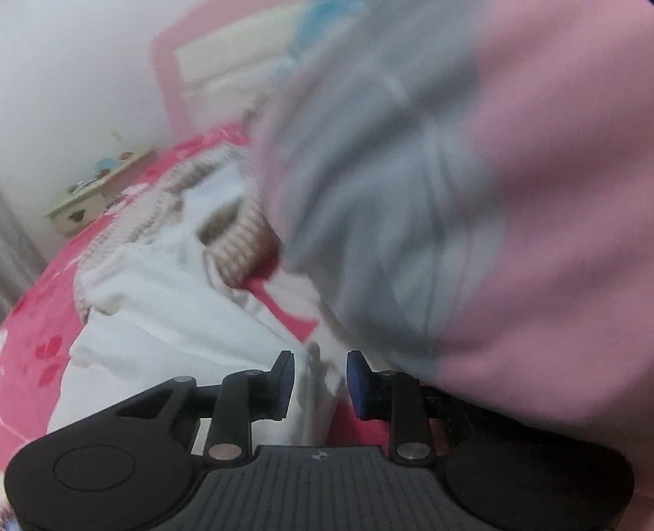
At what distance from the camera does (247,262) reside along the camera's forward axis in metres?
0.348

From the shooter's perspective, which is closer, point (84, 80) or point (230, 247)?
point (230, 247)

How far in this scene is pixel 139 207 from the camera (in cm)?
57.2

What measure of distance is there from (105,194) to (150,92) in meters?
0.499

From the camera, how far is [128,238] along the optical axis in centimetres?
47.9

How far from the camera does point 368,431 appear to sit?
0.172m

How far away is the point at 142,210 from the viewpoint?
552mm

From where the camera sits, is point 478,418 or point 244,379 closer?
point 478,418

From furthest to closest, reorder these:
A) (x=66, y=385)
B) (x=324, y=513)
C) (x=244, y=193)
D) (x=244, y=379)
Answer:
(x=244, y=193)
(x=66, y=385)
(x=244, y=379)
(x=324, y=513)

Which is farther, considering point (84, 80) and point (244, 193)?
point (84, 80)

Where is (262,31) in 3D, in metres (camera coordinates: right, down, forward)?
(-0.223, -0.849, 0.942)

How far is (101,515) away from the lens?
31 millimetres

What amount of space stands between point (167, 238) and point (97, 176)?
3.608 feet

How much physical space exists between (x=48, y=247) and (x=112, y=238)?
1.266 meters

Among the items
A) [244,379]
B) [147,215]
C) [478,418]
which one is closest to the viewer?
[478,418]

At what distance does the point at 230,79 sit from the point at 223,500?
1317 millimetres

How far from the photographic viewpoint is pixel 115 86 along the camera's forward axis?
43.38 inches

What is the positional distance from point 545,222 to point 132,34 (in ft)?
5.311

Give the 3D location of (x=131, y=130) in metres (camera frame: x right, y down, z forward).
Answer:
(-0.919, -0.657, 1.256)

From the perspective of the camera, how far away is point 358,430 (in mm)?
175

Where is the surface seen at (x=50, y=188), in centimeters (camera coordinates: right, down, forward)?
(-143.7, -43.6, 122.1)

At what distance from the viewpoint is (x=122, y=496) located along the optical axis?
0.037m

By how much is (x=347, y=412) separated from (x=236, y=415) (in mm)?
137
